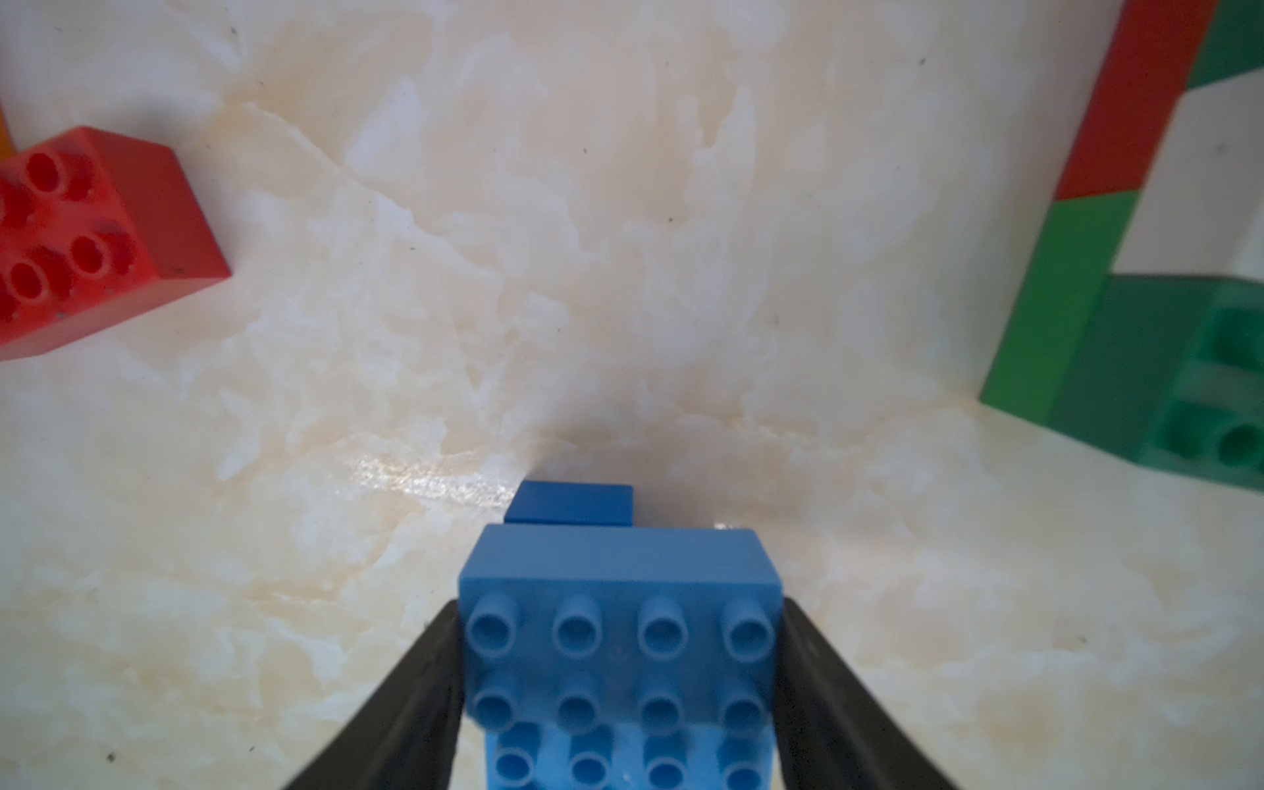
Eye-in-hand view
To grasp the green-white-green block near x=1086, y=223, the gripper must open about 16 mm.
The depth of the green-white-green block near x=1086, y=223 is 96 mm.
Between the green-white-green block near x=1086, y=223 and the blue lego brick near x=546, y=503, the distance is 136 mm.
